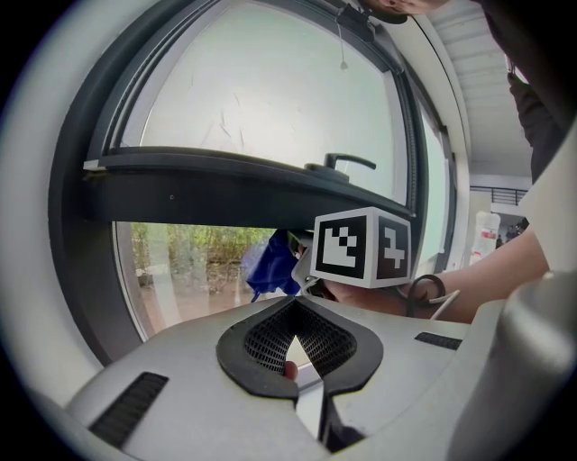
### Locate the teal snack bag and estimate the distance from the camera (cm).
I can't see the teal snack bag here.

### Give the depth of the cloth relative to the camera. (in cm)
From where the picture was taken, the cloth is about 26.2 centimetres away.

### Depth reading at the spot at (371, 158) in cm?
The estimated depth of the spot at (371, 158) from the camera is 38.0 centimetres.

### what depth is the spot at (261, 139) at
(in cm)
The depth of the spot at (261, 139) is 23.2 centimetres.

